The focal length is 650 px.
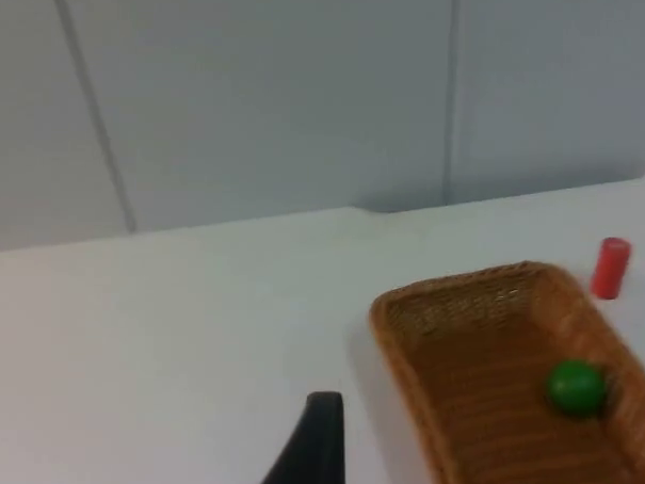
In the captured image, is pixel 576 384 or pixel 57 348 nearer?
pixel 576 384

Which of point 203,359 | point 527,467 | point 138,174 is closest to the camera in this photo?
point 527,467

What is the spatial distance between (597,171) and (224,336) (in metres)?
0.572

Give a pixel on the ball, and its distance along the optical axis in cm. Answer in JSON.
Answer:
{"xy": [576, 387], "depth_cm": 52.8}

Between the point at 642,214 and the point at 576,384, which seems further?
the point at 642,214

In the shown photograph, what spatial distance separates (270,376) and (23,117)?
38.8 centimetres

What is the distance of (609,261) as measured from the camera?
658 mm

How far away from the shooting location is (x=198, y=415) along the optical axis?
57.5 centimetres

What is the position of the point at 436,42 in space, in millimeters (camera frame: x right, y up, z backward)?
(129, 226, -745)

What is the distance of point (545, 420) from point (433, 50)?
0.425 metres

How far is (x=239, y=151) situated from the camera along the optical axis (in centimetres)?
78.5

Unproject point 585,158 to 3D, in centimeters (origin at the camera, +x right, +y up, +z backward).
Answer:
(35.6, 11.3, -89.1)

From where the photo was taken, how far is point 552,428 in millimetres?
536

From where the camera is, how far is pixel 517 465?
50.8 centimetres

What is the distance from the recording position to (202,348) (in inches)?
25.39

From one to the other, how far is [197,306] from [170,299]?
0.035 meters

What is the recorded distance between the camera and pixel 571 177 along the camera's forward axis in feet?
2.973

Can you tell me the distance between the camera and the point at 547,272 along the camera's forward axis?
2.035ft
